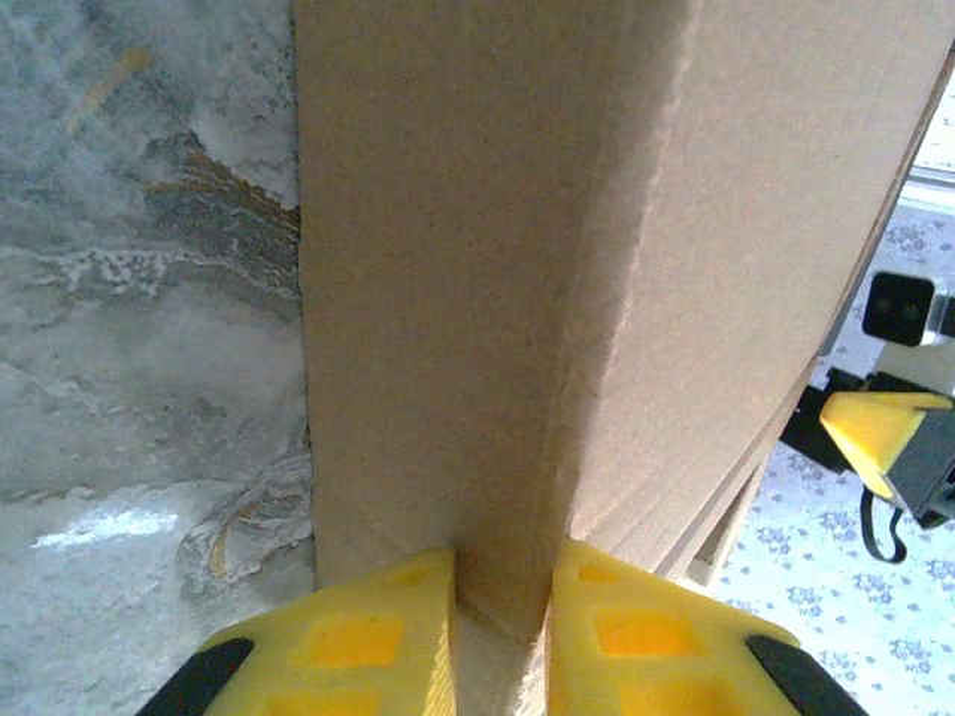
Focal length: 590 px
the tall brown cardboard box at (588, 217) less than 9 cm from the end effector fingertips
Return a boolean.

true

